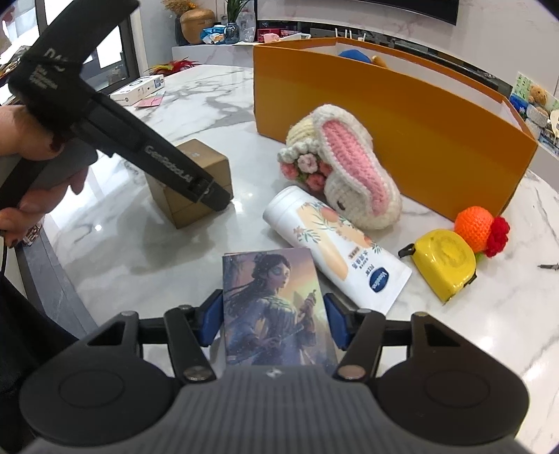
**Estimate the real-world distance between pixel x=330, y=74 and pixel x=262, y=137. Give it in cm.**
12.9 cm

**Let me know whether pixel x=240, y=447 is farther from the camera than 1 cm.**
Yes

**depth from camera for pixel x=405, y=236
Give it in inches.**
7.9 in

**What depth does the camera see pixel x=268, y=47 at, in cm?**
22.2 cm

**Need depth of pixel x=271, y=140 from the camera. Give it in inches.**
12.0 in

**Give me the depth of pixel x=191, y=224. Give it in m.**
0.209 m

